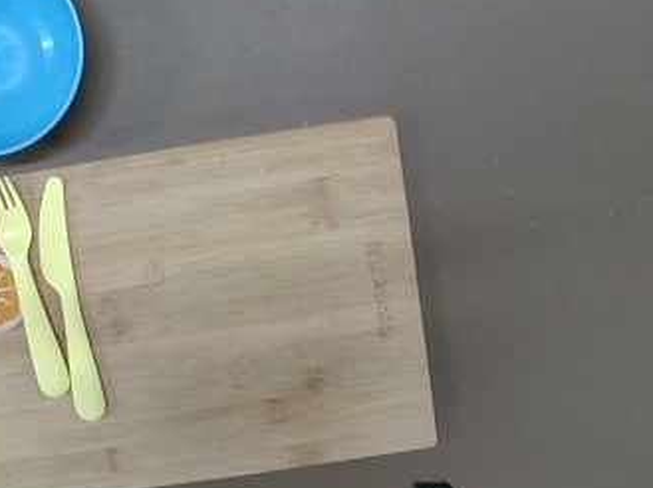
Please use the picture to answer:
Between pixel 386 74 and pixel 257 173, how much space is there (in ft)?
0.366

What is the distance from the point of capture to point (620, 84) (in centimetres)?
54.6

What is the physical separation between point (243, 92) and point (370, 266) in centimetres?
14.8

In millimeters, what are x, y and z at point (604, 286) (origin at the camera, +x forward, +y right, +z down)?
(569, 193, 29)

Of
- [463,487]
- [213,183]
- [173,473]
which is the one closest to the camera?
[213,183]

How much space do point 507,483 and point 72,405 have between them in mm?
319

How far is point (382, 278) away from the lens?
21.15 inches

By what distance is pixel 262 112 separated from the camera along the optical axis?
1.720 feet

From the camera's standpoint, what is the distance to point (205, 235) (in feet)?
1.706

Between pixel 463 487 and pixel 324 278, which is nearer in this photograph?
pixel 324 278

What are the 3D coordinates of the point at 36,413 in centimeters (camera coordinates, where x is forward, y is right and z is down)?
(52.9, -20.5, 12.0)

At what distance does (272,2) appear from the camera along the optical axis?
0.513m

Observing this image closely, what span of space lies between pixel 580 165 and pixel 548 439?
199 mm

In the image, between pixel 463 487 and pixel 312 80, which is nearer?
pixel 312 80

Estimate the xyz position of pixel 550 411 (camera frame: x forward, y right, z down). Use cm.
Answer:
(58.1, 15.9, 12.0)

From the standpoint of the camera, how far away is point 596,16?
53.7 cm

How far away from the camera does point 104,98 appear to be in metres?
0.512

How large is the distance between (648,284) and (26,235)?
0.435 meters

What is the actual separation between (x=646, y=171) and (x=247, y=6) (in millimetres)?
298

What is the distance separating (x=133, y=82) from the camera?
51.2 cm

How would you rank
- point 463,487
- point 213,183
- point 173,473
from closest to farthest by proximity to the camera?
1. point 213,183
2. point 173,473
3. point 463,487

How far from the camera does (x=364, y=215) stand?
1.733 feet

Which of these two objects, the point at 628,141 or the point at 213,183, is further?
the point at 628,141
